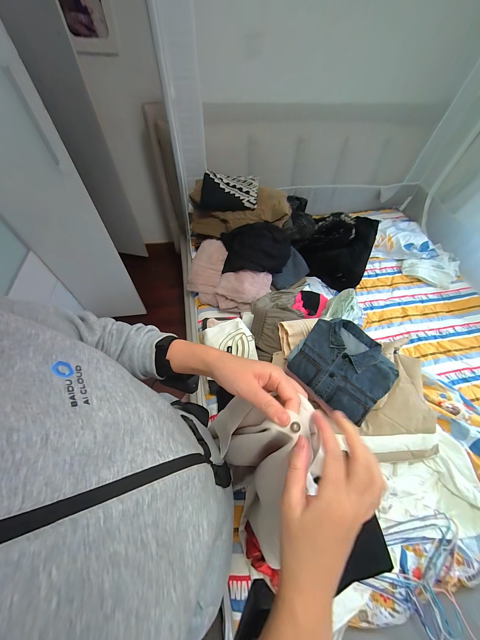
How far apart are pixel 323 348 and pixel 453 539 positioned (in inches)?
29.37

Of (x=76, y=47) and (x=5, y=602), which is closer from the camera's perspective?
(x=5, y=602)

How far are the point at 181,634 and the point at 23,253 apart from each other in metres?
1.436

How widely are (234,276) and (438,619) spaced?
128.5 centimetres

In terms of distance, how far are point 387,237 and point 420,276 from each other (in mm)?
334

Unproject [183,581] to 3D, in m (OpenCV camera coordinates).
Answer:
(-0.047, 0.219, 0.188)

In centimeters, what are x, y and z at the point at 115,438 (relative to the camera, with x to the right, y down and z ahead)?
(-11.0, 10.5, 19.9)

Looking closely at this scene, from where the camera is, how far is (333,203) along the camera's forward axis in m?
1.704

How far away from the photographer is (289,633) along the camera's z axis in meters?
0.190

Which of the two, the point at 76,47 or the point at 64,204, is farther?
the point at 76,47

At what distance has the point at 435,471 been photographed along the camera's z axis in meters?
0.819

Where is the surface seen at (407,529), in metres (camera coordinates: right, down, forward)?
(0.560, 0.698, 0.748)

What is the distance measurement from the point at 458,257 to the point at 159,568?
2.107m

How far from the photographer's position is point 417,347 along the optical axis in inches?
46.40

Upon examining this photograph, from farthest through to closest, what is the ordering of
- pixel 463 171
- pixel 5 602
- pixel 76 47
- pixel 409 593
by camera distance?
pixel 463 171, pixel 76 47, pixel 409 593, pixel 5 602

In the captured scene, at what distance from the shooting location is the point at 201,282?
1.200m

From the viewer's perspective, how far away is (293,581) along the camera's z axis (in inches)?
7.94

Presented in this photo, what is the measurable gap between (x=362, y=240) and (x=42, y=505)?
1622 mm

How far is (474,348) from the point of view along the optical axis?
119.3 cm

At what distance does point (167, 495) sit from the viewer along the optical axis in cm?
20.4

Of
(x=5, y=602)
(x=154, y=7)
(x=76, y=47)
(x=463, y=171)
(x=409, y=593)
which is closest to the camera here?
(x=5, y=602)

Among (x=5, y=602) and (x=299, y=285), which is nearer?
(x=5, y=602)

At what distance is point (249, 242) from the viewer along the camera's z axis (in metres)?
1.174
